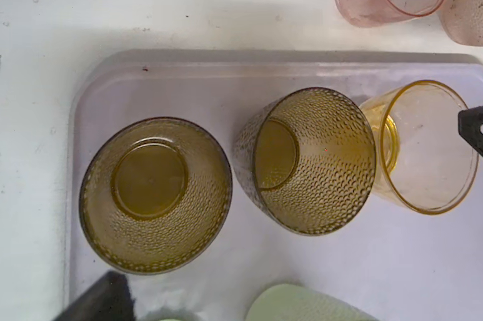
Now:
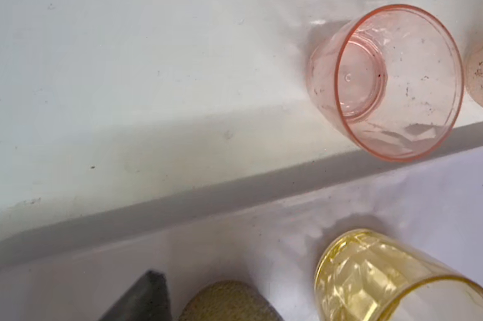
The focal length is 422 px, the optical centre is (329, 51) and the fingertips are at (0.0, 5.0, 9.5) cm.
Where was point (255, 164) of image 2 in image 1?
[296, 43]
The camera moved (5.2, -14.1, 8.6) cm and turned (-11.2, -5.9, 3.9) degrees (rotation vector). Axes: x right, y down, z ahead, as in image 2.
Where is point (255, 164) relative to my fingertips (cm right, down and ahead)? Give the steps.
Same point in image 1: (296, 43)
Lens distortion: small
With the camera's turn undone = (296, 43) rotated by (11.2, 5.9, -3.9) degrees = (336, -40)
Shift in y = -40 - 164 = -204 px
Pixels from centre = -40 - 51 = -91 px
Depth = (focal length × move down - pixels from centre × move ahead) / shift = (422 × (-14.1) - (-91) × 8.6) / (-204) = (-5950.2 - (-782.6)) / (-204) = -5167.6 / (-204) = 25.3 cm
Right of the camera ≈ -4.4 cm
Down from the camera ≈ 6.4 cm
Offset = (right, down, depth) - fingertips = (-4.4, 6.4, 25.3) - (0.0, 5.0, 9.5) = (-4.4, 1.4, 15.8) cm
Between the fingers? no
